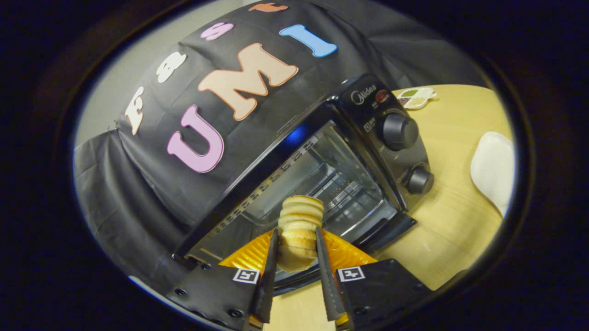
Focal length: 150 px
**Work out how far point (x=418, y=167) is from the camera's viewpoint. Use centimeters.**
I'd estimate 13.3 cm.

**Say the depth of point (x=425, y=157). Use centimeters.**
13.2 cm or so.

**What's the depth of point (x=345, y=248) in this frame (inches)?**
The camera is 3.7 in from point (x=345, y=248).

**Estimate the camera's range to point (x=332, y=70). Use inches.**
Roughly 19.2 in.

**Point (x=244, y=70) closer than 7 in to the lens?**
No.

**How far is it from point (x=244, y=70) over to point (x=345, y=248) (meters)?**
They're about 0.696 m apart.

